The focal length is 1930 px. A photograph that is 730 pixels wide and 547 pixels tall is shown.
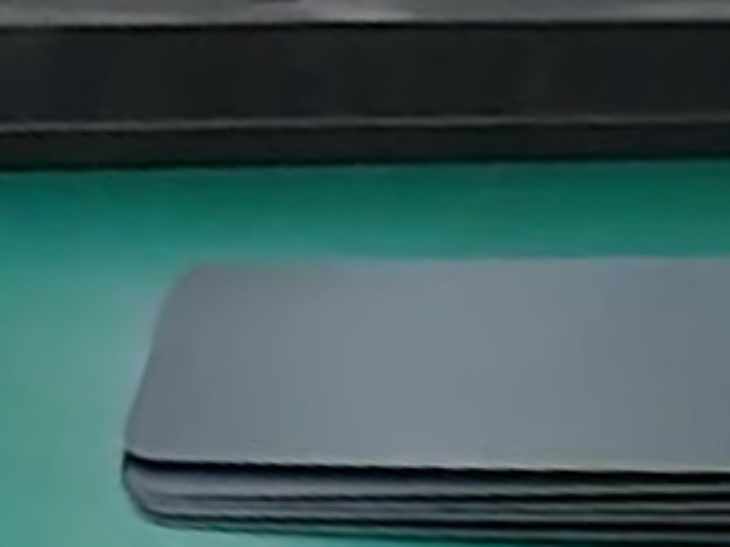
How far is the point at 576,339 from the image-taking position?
1.259ft

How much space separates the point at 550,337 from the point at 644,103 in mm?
92

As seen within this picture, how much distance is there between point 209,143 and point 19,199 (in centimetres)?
4.8

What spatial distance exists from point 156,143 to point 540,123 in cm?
9.1

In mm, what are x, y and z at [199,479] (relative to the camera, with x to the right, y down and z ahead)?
(-29, 37, 342)

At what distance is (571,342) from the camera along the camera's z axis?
1.258 feet

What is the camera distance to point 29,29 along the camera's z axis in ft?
1.42

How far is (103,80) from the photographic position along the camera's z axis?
44.1 centimetres

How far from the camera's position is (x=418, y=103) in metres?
0.45

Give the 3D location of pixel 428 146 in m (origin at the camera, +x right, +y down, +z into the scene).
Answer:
(0.015, -0.030, 0.458)

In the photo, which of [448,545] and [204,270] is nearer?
[448,545]

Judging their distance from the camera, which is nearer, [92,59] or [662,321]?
[662,321]

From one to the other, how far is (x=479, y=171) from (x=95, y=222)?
0.09m

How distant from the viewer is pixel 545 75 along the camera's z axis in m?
0.45

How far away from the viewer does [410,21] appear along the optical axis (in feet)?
1.46

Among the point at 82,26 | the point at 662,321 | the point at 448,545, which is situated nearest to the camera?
the point at 448,545

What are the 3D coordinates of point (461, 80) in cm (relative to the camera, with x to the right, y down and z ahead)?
(2.2, -4.5, 45.1)

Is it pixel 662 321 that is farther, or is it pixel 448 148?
pixel 448 148

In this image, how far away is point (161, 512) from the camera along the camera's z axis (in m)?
0.34

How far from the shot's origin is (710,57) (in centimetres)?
45.1

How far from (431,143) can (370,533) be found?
142 millimetres

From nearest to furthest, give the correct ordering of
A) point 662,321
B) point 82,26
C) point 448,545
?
point 448,545 → point 662,321 → point 82,26

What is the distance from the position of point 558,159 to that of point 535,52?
1.12 inches
